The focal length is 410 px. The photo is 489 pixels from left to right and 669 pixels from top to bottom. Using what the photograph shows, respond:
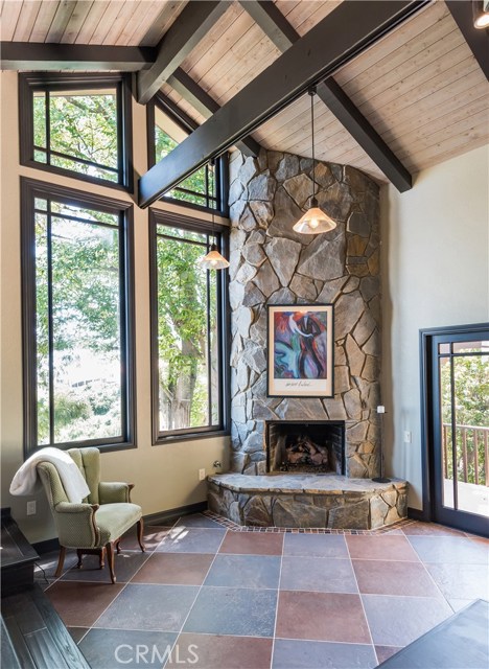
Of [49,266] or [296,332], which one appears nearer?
[49,266]

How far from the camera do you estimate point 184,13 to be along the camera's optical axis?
3355 mm

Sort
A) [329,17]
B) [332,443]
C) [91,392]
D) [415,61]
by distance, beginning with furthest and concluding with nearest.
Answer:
[332,443], [91,392], [415,61], [329,17]

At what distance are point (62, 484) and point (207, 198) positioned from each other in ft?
11.1

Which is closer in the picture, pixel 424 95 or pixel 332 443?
pixel 424 95

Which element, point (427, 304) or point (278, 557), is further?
point (427, 304)

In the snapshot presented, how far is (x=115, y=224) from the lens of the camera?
4.20 meters

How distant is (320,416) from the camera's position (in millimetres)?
4418

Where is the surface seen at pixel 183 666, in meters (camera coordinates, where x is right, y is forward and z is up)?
(-0.32, 2.15, -1.73)

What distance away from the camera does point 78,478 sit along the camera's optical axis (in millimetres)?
3225

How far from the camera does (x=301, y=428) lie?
192 inches

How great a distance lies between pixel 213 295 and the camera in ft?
16.0

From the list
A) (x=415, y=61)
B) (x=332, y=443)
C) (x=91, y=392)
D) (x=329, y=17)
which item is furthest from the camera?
(x=332, y=443)

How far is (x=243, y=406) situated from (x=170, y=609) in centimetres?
227

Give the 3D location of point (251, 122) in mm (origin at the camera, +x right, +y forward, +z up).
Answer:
(50, 3035, 1559)

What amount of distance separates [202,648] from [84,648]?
653 mm

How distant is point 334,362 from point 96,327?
97.7 inches

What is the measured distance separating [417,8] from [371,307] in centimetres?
283

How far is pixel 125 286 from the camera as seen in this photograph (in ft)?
13.7

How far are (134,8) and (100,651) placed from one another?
14.2 feet

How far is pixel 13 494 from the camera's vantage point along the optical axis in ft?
10.1

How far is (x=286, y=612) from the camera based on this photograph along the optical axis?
2.62m

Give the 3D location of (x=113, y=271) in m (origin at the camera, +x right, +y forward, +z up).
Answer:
(-1.32, 4.16, 0.64)
